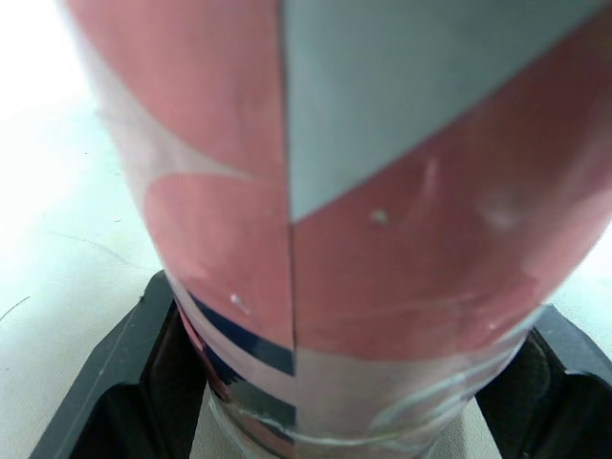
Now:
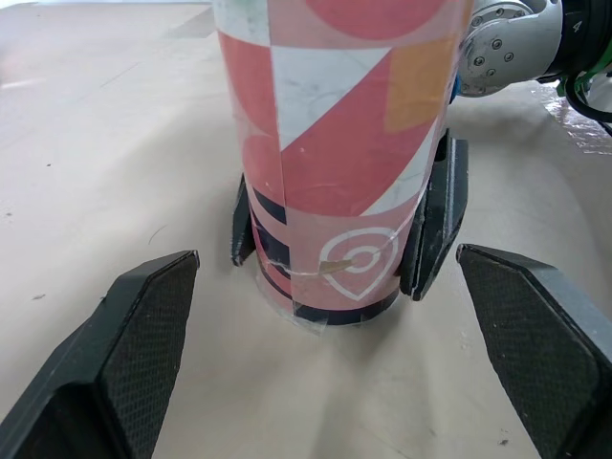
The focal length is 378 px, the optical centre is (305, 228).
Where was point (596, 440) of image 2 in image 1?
on the gripper
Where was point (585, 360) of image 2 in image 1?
on the gripper
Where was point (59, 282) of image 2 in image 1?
out of view
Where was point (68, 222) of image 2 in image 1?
out of view
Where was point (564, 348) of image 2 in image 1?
on the gripper
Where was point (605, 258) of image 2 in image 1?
out of view
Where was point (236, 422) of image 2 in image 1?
out of view
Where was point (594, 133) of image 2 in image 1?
out of view
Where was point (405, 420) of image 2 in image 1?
out of view
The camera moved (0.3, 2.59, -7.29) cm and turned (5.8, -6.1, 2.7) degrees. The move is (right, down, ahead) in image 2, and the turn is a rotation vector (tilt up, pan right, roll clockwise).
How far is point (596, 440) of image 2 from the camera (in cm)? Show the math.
Same point in image 1: it moves with the camera, so can't triangulate
Depth by eye ~ 5.9 cm
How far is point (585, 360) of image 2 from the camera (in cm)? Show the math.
Same point in image 1: it moves with the camera, so can't triangulate
Depth by eye ~ 5.8 cm
